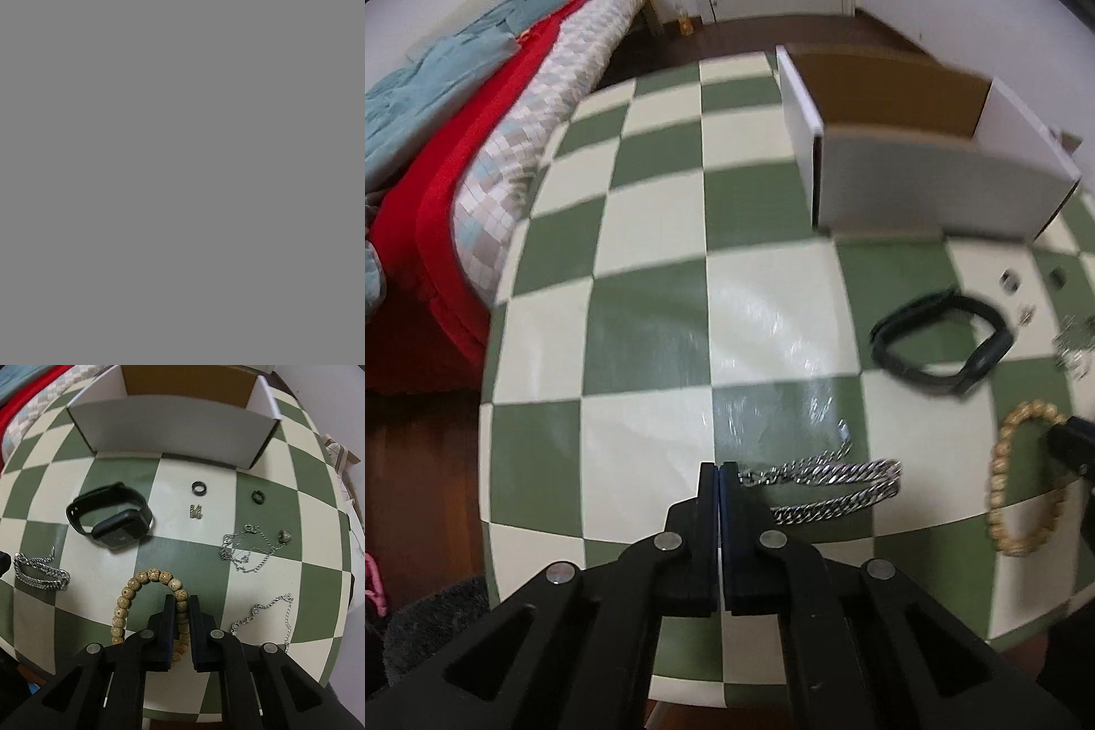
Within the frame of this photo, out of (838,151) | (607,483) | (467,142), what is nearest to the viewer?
(838,151)

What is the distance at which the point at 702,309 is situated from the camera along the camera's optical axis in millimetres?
184

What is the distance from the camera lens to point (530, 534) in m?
0.16

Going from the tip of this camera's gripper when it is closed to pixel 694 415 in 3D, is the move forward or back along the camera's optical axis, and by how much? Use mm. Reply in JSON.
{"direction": "forward", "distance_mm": 39}

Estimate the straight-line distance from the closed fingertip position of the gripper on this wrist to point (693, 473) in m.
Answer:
0.03

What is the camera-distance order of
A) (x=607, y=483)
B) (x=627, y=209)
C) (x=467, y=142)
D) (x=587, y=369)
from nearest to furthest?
1. (x=607, y=483)
2. (x=587, y=369)
3. (x=627, y=209)
4. (x=467, y=142)

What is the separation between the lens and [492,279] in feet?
0.93

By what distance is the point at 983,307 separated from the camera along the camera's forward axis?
0.453ft

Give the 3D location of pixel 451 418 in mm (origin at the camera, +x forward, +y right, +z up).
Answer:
(710, -764, -138)

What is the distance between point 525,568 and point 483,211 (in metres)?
0.32

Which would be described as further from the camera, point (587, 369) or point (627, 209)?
point (627, 209)

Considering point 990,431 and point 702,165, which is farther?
point 702,165

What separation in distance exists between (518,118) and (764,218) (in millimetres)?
396

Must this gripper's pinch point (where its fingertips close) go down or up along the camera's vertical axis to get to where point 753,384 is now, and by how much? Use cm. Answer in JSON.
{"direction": "up", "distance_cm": 3.1}

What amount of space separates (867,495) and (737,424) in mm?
70

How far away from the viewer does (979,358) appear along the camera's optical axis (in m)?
0.12

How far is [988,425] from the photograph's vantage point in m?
0.14

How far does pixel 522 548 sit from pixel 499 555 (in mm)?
24

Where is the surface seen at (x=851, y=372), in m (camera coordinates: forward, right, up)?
(0.161, 0.059, -0.003)

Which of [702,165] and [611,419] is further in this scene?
[702,165]

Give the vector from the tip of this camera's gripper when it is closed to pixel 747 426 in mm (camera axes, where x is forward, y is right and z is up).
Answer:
(33, 14, 11)

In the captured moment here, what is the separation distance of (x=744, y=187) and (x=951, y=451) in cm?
19.9

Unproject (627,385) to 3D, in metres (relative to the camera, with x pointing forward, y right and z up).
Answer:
(0.178, -0.055, -0.011)

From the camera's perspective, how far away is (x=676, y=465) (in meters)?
0.16

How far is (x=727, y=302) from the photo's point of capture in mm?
183

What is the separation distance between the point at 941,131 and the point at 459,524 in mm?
1149

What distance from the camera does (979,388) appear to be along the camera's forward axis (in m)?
0.15
